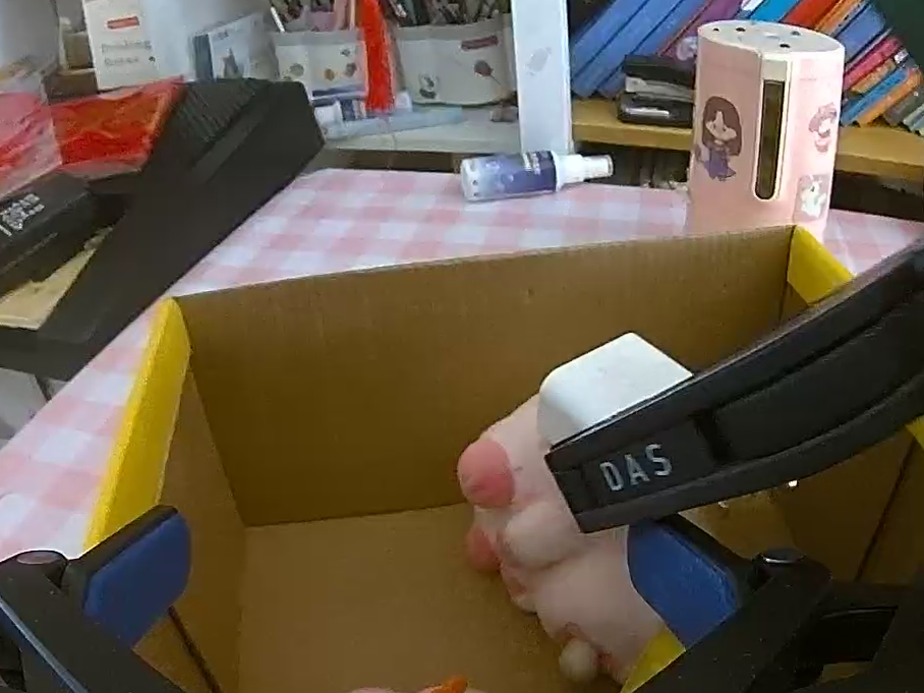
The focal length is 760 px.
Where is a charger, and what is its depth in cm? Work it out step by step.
Location: (603, 388)
Edge pixels: (537, 417), (665, 353)
Size in pixels = sqrt((665 - 537)^2 + (417 - 353)^2) = 143 px
Actual size: about 4.2 cm
Distance = focal length * actual size / size in pixels = 760 * 4.2 / 143 = 22.3 cm
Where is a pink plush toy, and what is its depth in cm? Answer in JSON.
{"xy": [542, 545], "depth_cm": 22.4}
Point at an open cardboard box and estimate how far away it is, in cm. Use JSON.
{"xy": [410, 372], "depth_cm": 27.6}
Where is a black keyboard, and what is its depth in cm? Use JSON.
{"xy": [166, 199], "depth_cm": 54.8}
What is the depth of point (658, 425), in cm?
13.5
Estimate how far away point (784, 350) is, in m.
0.115
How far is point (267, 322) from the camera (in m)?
0.261
